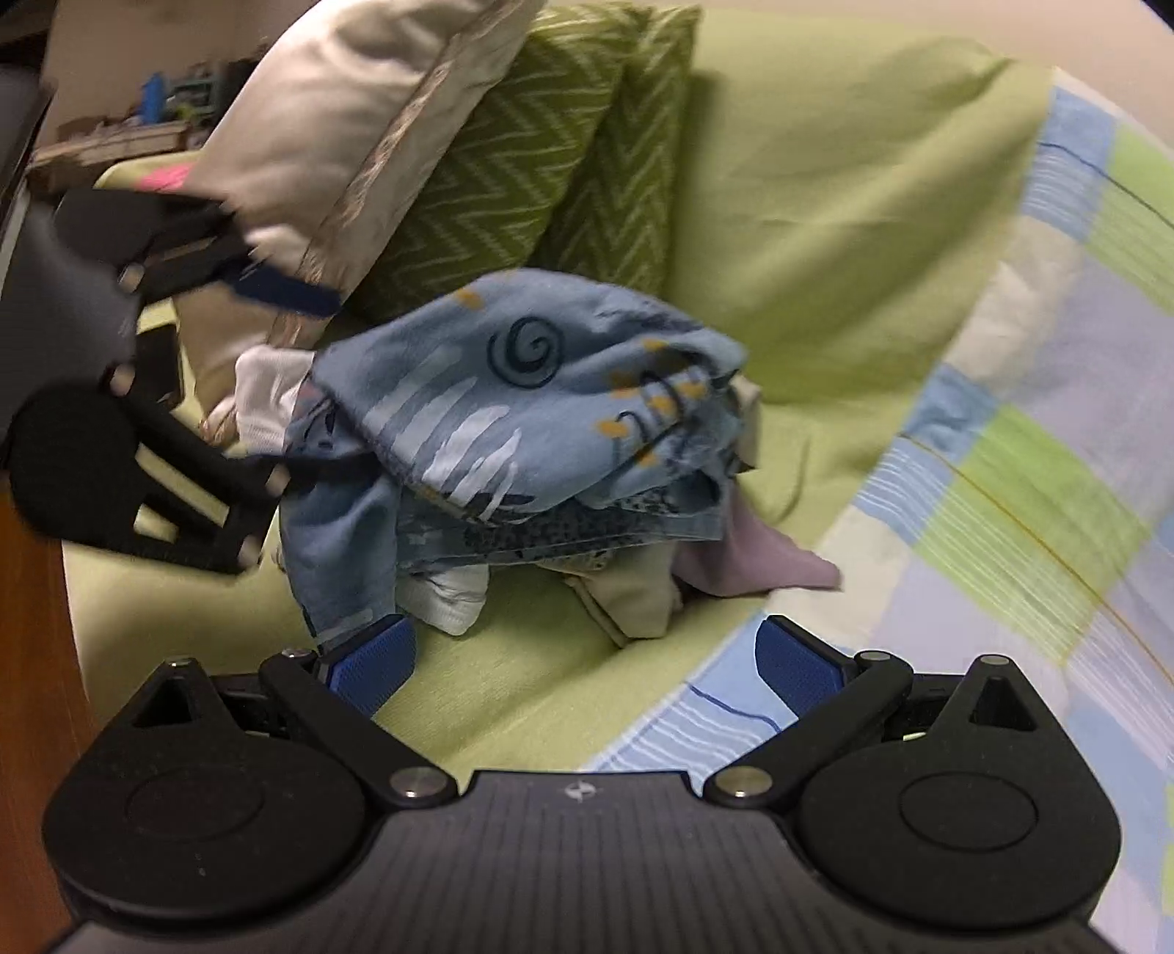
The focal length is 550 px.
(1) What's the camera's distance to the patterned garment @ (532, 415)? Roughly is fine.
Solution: 21cm
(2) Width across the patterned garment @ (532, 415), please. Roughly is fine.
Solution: 11cm
